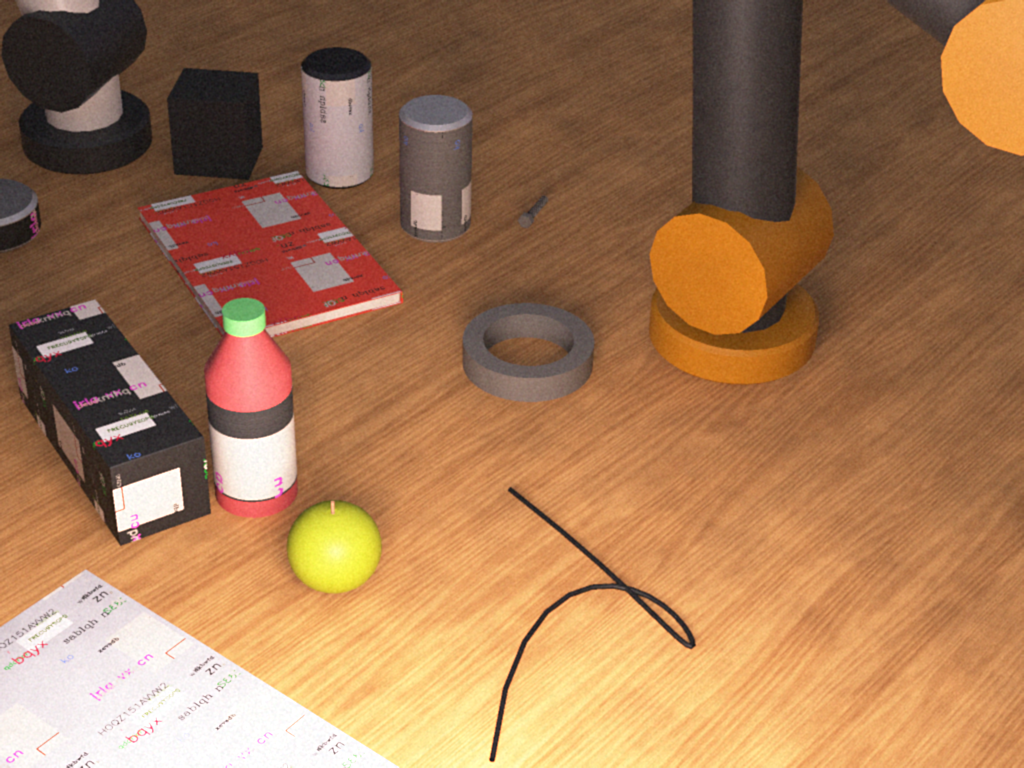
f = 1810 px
What distance separates the box at 215,123 from the camera?
Options: 1.7 metres | 2.8 metres
Answer: 1.7 metres
Measure the straight-line distance from the box at 215,123 to point 5,635.
Options: 0.6 metres | 6.1 metres | 2.9 metres | 1.4 metres
Answer: 0.6 metres
What's the camera depth reading for point 5,635?
Options: 0.7 metres | 1.2 metres
Answer: 1.2 metres
Could you estimate how far the bolt at 532,213 is from the camera?
Options: 0.8 metres | 0.4 metres | 1.7 metres | 0.2 metres
Answer: 1.7 metres
does the bottle at 250,415 exceed 2 metres in distance from the camera
Options: No | Yes
Answer: No
Is point 159,370 nearer the camera than point 521,767 is?
Options: Yes | No
Answer: No
Given point 431,423 and point 376,59, return the one closer to the camera.
Options: point 376,59 | point 431,423
Answer: point 431,423
